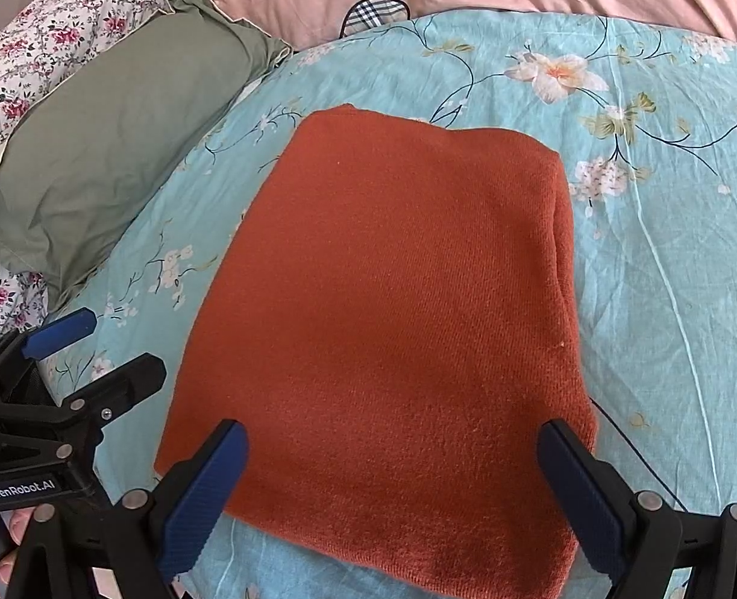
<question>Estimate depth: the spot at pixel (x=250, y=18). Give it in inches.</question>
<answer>approximately 21 in</answer>
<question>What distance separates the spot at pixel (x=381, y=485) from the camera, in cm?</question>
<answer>approximately 14 cm</answer>
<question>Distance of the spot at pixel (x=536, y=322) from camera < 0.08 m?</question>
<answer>no</answer>
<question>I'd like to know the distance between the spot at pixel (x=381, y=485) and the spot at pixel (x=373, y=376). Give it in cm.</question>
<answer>approximately 5 cm</answer>
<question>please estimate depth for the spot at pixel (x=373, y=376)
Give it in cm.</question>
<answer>approximately 17 cm</answer>
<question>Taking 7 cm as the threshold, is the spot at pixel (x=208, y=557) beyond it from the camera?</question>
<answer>yes</answer>
